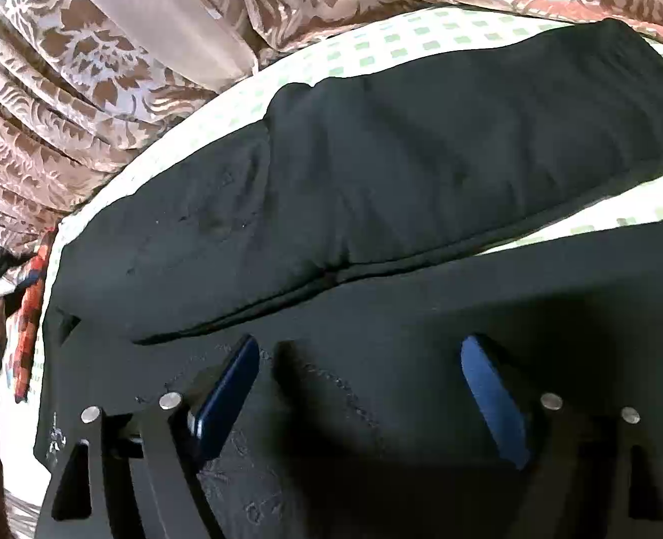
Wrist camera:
[request] Relative to the camera, is pixel column 426, row 433 nearer than pixel column 494, row 111? True or false?
[reply] True.
[request] Pixel column 404, row 295 to pixel column 405, row 211, how far, in centimetres?
[reply] 3.6
[request] For pixel column 404, row 295 and pixel column 289, row 131, whose distance to the camera is larger?
[reply] pixel column 289, row 131
[request] Looking at this photo, what's the depth of pixel column 340, row 335, in centimetres?
[reply] 12.6
[request] What is the depth value of pixel column 405, row 211, in centimetres?
[reply] 12.8
